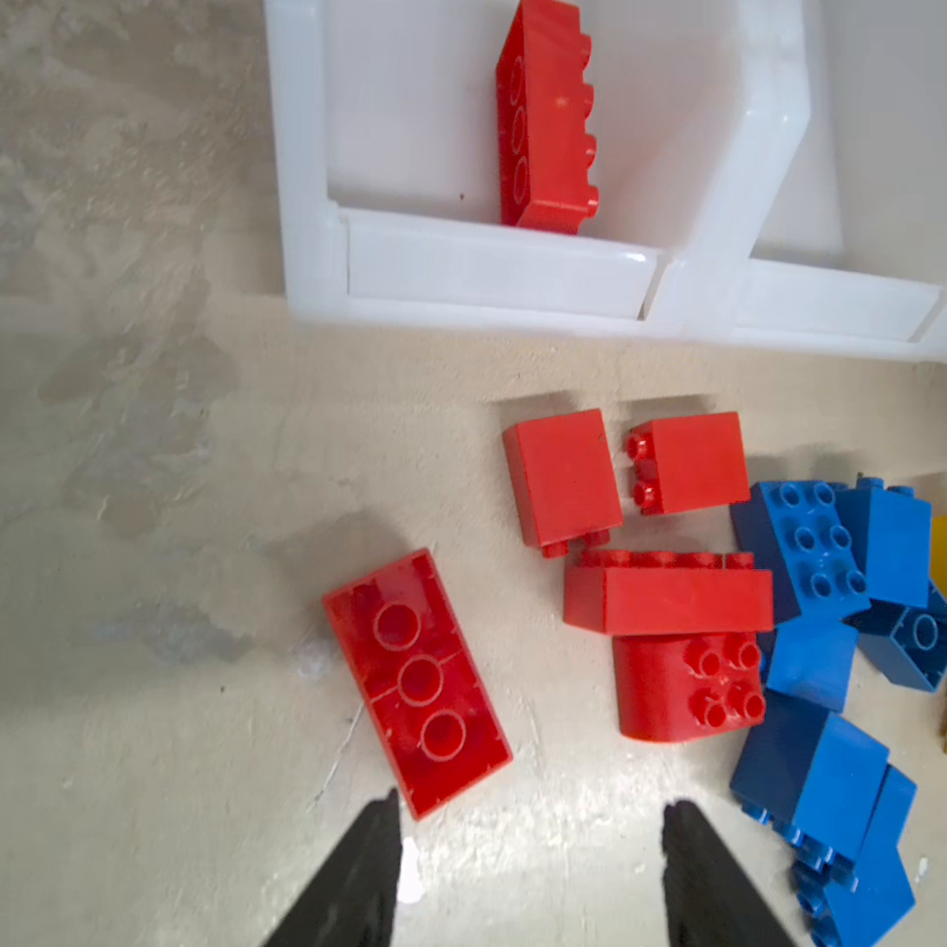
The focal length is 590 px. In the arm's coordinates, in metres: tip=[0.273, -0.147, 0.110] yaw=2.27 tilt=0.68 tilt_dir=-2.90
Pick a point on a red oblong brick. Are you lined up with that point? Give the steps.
Red oblong brick: pixel (418, 679)
Going straight down, the gripper lands at: (439, 732)
Gap right in the picture: about -0.006 m
Gap up in the picture: about 0.014 m
Picture right, in the arm's axes = (cos(yaw), sin(yaw)) = (cos(2.27), sin(2.27)) = (-0.644, 0.765)
Picture up, in the arm's axes = (-sin(yaw), cos(yaw)) = (-0.765, -0.644)
Move = gap right * picture right + gap up * picture up = -0.006 * (-0.644, 0.765) + 0.014 * (-0.765, -0.644) = (-0.007, -0.014) m
New position = tip + move = (0.273, -0.147) + (-0.007, -0.014) = (0.266, -0.161) m
Distance to move = sqrt((-0.007)^2 + (-0.014)^2) = 0.016 m
Lined up (within 0.02 m)? 0.016 < 0.02, so yes
